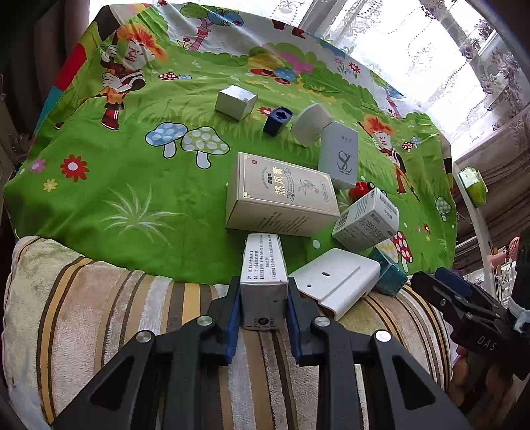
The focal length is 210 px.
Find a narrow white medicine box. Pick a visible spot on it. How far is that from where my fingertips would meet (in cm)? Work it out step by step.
Where the fingertips would meet: at (260, 282), depth ≈ 13.1 cm
Narrow white medicine box: at (263, 265), depth ≈ 11.7 cm
Ahead = object depth - fingertip depth = 11.7 - 13.1 = -1.4 cm
Right of the fingertips ≈ 0.2 cm
Down from the fingertips ≈ -1.4 cm
Straight-line distance = √(ahead² + right² + down²) = √((-1.4)² + 0.2² + (-1.4)²) = 2.0 cm
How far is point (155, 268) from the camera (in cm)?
14.7
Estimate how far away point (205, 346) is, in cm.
6.6
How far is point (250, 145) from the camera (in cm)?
24.7
